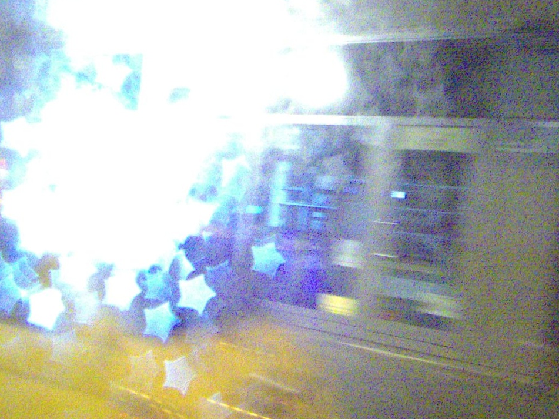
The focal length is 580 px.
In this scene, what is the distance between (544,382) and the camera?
6.03m

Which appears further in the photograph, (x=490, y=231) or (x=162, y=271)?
(x=490, y=231)

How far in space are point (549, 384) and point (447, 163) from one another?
232 cm

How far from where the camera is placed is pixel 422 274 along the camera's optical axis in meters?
9.91

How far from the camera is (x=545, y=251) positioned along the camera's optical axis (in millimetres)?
6116

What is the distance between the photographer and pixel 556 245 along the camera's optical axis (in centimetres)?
607

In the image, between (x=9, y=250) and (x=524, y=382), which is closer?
(x=9, y=250)

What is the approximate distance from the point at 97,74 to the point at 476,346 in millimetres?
6030

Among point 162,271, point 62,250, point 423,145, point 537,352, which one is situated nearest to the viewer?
point 62,250

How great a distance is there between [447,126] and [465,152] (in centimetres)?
32

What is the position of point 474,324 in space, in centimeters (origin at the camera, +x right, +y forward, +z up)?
(195, 628, -114)

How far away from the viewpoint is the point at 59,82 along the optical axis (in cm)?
868

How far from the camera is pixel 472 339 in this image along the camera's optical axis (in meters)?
6.28

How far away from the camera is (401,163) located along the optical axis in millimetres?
6641

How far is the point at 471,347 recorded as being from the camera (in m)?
6.25

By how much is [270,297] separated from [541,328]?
4281 mm

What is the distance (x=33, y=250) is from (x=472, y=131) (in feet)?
17.7

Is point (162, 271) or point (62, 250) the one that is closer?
point (62, 250)

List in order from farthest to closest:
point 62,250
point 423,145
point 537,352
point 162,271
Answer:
point 423,145 → point 537,352 → point 162,271 → point 62,250

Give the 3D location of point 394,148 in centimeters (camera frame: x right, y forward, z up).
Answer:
(123, 667, 64)

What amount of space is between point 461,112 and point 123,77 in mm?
4710

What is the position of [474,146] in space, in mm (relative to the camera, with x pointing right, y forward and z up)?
(1977, 6416, 624)

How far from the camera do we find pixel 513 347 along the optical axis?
6126mm
